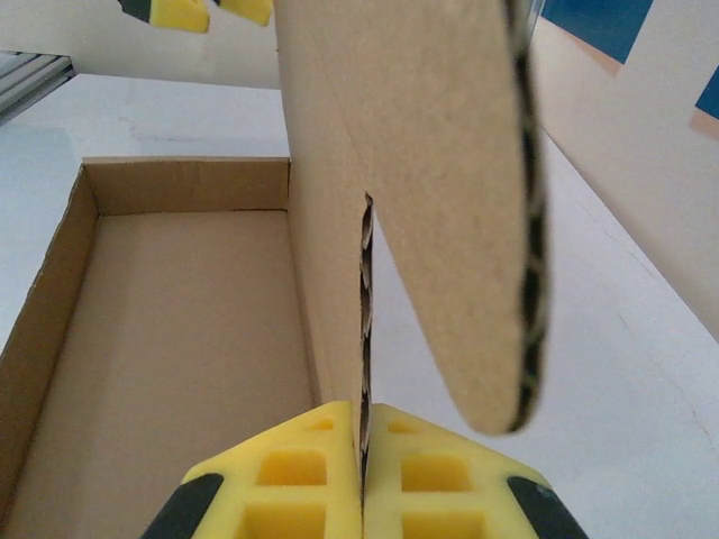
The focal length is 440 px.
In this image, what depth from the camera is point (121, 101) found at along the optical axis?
599 millimetres

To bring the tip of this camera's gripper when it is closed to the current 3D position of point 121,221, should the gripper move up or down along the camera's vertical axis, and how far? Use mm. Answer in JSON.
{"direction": "up", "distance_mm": 73}

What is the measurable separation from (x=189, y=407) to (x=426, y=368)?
0.501ft

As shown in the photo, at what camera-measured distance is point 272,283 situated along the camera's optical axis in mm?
332

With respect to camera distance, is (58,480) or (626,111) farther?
(626,111)

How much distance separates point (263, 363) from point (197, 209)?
0.164m

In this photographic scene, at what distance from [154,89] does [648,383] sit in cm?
69.6

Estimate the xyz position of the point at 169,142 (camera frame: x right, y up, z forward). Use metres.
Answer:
(-0.222, 0.151, 0.519)

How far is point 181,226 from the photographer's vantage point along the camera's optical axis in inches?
14.45

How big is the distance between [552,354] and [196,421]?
0.246 metres

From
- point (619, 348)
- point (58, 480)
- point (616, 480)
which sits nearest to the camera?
point (58, 480)

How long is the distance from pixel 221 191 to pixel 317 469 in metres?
0.330

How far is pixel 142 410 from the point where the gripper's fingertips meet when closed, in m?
0.211

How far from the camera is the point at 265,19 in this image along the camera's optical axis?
0.344m

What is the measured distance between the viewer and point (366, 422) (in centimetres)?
7.5

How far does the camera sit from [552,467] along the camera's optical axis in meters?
0.255

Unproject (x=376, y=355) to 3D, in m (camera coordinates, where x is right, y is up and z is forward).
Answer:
(0.014, -0.060, 0.306)

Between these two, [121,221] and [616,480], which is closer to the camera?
[616,480]

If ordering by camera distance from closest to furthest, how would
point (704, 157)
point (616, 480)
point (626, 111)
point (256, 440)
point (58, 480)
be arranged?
1. point (256, 440)
2. point (58, 480)
3. point (616, 480)
4. point (704, 157)
5. point (626, 111)

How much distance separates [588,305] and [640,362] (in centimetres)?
5.9

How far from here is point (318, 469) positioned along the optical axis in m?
0.071

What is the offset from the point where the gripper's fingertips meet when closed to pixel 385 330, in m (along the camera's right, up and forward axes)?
(0.020, -0.011, 0.231)

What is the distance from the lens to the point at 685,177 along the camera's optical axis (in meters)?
0.401

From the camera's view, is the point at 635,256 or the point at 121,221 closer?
the point at 121,221

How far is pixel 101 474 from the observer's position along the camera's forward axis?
0.229 m

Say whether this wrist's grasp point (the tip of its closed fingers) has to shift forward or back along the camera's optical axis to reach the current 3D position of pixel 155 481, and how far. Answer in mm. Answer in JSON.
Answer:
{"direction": "forward", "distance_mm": 134}

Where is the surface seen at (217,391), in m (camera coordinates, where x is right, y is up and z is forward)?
(-0.085, -0.074, 0.268)
